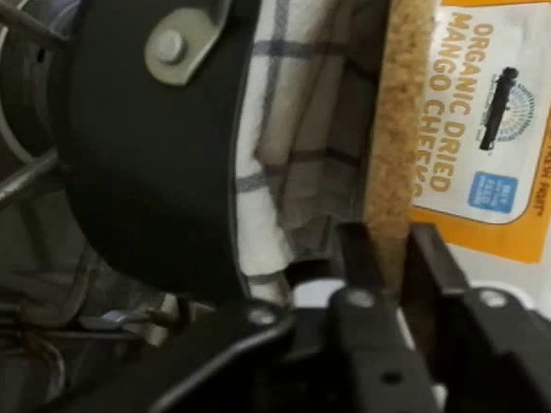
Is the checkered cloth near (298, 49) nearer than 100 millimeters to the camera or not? Nope.
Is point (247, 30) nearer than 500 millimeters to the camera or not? Yep.
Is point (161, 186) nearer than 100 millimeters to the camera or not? Nope.
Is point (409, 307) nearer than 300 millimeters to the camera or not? Yep.
